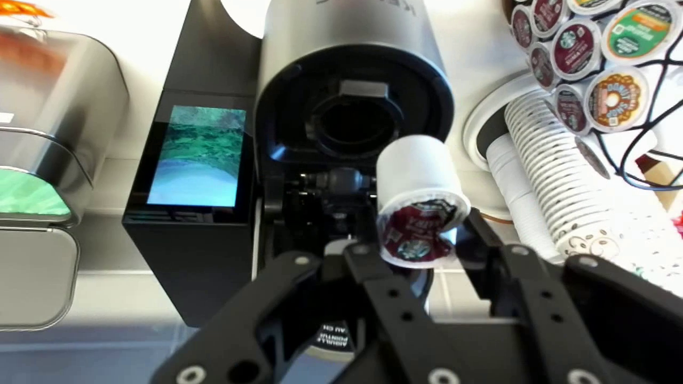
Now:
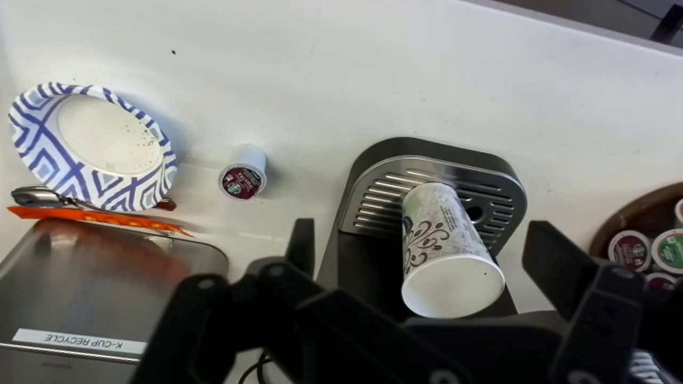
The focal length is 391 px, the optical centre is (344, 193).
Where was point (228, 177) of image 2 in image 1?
out of view
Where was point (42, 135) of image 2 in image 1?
out of view
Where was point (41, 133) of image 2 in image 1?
out of view
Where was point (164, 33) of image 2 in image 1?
out of view
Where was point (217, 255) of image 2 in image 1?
[97, 46]
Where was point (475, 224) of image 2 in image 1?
out of view
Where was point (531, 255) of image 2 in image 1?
on the gripper
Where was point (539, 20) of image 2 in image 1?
out of view
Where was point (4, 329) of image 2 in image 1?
out of view
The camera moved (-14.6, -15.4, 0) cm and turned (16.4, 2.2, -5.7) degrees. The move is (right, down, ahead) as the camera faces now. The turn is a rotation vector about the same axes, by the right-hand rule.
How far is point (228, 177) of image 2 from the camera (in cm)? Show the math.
Match in image 1: out of view, so can't triangulate
Estimated depth ~ 40.4 cm
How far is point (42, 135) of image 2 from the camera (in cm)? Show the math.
Match in image 1: out of view, so can't triangulate
Estimated depth ~ 38.9 cm
